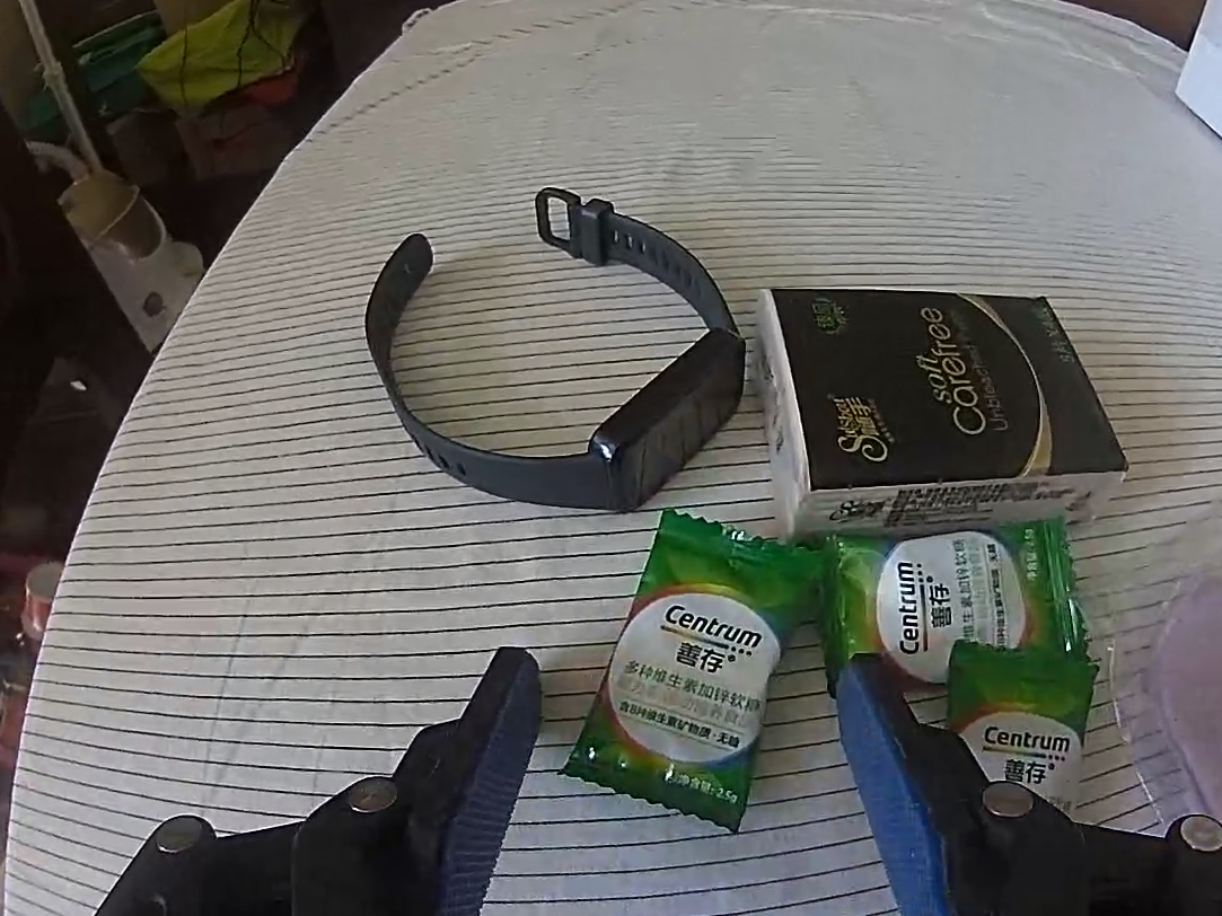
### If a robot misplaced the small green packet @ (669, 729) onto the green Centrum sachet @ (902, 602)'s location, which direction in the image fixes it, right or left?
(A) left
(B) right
(A)

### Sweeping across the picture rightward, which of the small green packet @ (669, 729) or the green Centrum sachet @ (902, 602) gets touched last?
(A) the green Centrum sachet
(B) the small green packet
(A)

